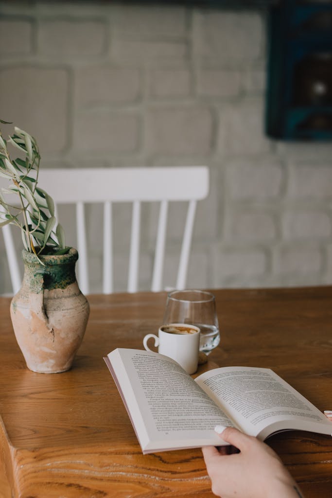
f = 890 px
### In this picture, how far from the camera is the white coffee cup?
1.32 metres

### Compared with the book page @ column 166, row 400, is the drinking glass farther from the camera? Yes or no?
yes

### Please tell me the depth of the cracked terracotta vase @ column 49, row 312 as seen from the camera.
1.28 metres

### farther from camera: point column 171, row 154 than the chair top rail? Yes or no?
yes

